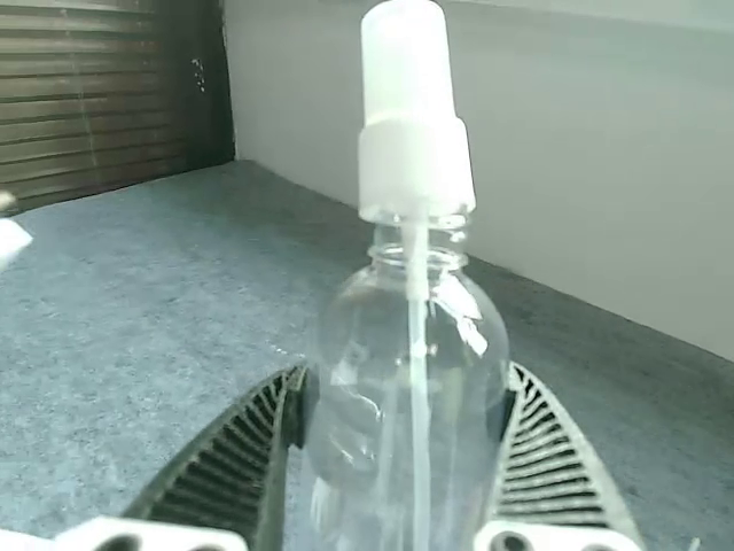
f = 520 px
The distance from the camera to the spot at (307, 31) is 62 cm.
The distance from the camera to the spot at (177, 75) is 71 cm.
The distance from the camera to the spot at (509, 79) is 47 cm.
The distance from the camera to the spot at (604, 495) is 8 cm.
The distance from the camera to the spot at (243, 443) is 9 cm.
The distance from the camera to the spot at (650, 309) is 46 cm.
